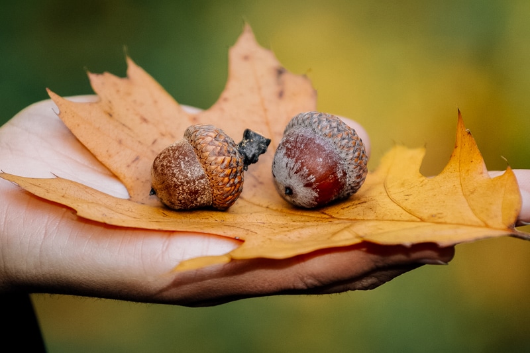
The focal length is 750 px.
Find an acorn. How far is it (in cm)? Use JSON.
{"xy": [204, 167], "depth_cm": 20.7}
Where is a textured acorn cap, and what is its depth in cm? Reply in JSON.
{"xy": [340, 143], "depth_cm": 20.9}
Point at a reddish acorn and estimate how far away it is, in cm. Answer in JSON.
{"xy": [318, 160], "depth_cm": 20.6}
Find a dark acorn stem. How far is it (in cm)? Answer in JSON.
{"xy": [252, 147], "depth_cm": 21.7}
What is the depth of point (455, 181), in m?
0.19
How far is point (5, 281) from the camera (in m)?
0.21
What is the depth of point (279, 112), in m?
0.24
